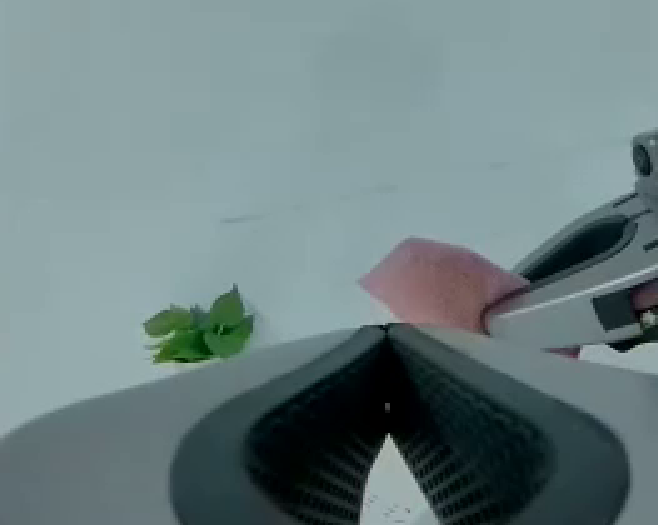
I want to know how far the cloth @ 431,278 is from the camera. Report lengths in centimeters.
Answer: 21.4cm.
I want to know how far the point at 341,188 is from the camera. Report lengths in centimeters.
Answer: 61.3cm.
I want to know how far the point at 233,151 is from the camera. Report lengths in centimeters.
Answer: 63.8cm.
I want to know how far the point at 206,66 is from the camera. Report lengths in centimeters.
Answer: 61.3cm.
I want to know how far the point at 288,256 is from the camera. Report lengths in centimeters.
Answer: 66.2cm.
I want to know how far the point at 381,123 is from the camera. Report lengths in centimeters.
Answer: 57.1cm.
